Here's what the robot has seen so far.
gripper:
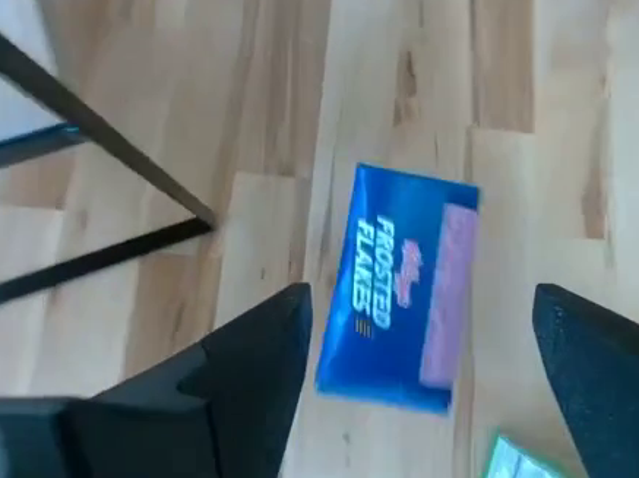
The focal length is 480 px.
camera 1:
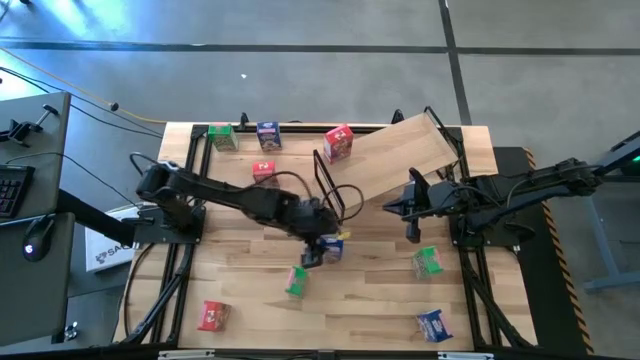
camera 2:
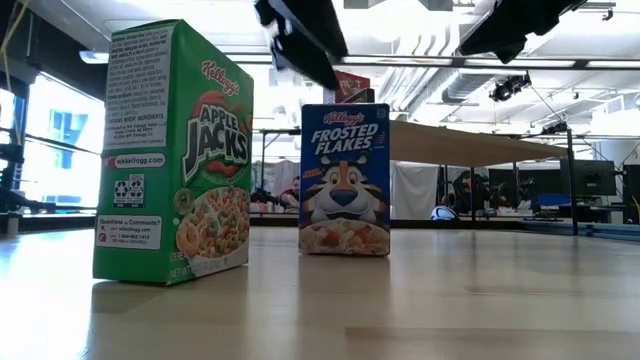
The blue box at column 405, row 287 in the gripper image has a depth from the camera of 0.145 m.
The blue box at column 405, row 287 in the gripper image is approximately 0.041 m in width.
